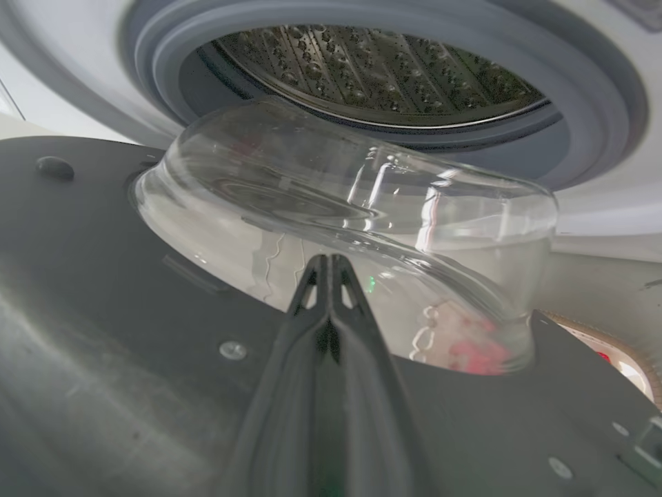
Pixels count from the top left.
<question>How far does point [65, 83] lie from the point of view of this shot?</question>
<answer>25.7 cm.</answer>
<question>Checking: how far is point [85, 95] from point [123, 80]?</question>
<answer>6.0 cm.</answer>
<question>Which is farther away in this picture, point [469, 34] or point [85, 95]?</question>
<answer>Point [85, 95].</answer>
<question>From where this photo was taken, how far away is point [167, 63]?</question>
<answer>21.3 cm.</answer>
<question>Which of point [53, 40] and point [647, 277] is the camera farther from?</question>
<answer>Point [647, 277].</answer>
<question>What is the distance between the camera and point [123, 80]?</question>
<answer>25.5 cm.</answer>
